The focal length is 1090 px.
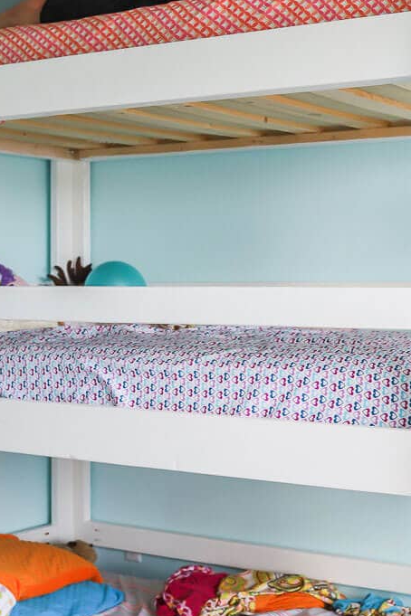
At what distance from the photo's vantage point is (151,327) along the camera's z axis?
3.17 meters

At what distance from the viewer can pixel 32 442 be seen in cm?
252

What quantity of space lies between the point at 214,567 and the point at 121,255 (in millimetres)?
1070

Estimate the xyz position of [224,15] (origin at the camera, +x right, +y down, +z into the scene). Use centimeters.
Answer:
(4, -58, 215)

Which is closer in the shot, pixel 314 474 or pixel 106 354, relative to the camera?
pixel 314 474

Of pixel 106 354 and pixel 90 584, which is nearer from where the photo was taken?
pixel 106 354

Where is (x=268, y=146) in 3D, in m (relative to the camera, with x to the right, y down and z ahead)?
(0.19, -0.49, 3.28)

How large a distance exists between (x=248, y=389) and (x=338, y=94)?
0.68 m

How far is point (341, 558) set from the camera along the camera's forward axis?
3.22 metres

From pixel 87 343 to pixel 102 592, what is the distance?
35.8 inches

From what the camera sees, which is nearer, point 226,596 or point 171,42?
point 171,42

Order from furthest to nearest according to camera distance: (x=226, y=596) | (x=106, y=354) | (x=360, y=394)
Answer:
(x=226, y=596), (x=106, y=354), (x=360, y=394)

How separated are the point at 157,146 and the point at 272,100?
40.5 inches

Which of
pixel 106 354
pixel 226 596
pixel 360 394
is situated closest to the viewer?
pixel 360 394

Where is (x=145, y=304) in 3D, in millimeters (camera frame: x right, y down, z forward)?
(-126, -8, 2280)

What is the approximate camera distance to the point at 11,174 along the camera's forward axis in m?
3.60

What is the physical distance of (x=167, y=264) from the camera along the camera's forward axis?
11.8 ft

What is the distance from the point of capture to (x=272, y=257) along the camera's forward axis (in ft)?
11.1

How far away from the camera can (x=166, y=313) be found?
7.38 feet

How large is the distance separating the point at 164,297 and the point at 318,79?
548 millimetres

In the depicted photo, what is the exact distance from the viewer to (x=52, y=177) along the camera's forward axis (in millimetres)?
3731

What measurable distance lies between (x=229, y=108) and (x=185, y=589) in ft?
4.56

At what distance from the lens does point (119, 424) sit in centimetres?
238
